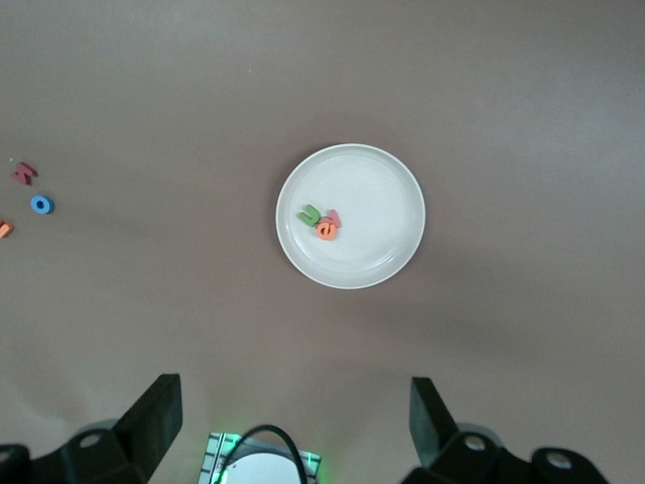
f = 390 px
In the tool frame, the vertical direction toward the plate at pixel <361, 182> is up.
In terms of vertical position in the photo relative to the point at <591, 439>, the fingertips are further up.
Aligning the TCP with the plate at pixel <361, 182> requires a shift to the right.
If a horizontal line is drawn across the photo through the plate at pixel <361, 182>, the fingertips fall below it.
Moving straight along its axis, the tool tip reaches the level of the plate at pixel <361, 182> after 37 centimetres.
